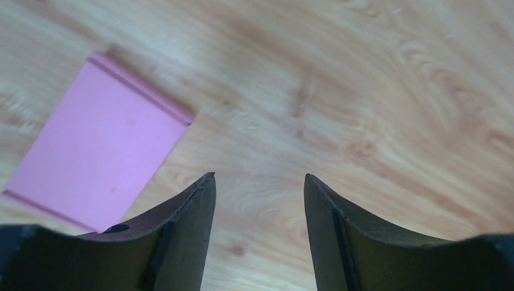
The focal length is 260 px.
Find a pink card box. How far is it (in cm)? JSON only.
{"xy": [113, 130], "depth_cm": 19.8}
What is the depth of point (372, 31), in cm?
23.6
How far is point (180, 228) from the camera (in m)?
0.083
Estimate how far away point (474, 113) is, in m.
0.288
